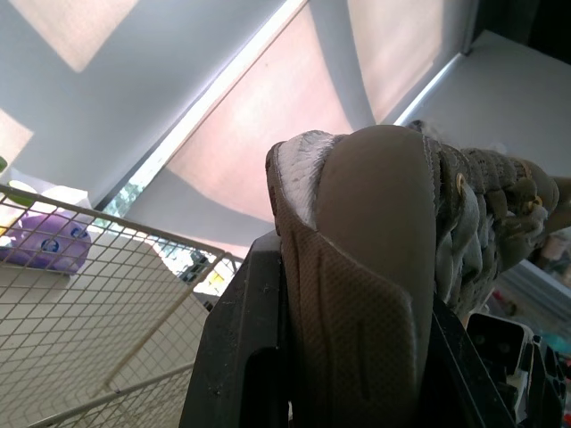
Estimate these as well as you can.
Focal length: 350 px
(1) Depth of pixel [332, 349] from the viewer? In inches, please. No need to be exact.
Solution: 2 inches
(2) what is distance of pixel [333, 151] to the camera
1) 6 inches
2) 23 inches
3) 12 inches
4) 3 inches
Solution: 4
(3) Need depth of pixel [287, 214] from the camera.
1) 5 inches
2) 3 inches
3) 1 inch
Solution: 2
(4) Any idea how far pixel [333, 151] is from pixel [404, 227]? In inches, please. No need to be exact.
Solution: 1 inch
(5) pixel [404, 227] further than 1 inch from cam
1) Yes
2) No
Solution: 1
